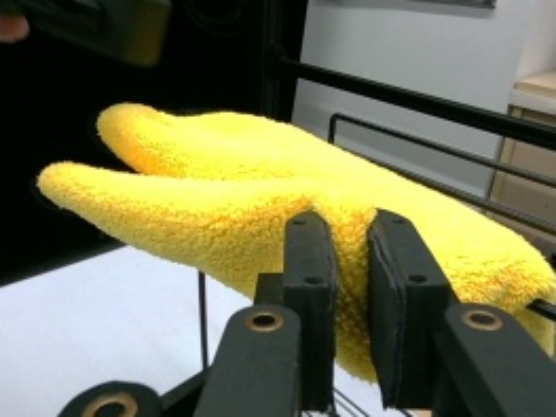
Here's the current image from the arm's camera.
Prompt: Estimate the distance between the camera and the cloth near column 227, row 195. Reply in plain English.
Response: Depth: 11.5 cm.

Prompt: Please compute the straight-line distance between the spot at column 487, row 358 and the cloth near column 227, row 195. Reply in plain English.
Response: Roughly 7.3 cm.

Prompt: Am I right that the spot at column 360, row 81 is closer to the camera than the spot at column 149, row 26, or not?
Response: No

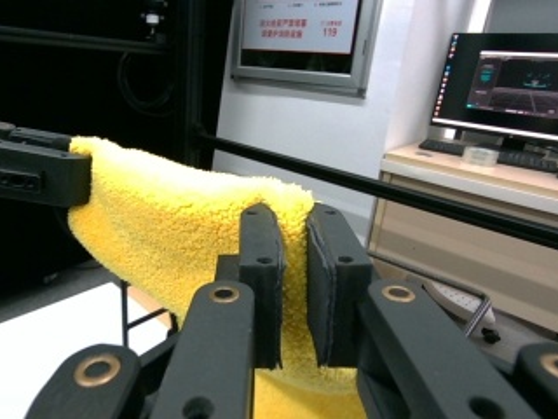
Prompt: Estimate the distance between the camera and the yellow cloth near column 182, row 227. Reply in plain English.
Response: Depth: 12.5 cm.

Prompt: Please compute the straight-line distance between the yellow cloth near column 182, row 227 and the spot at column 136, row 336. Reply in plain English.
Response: Roughly 46.9 cm.

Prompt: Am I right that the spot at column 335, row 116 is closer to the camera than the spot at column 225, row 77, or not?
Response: Yes

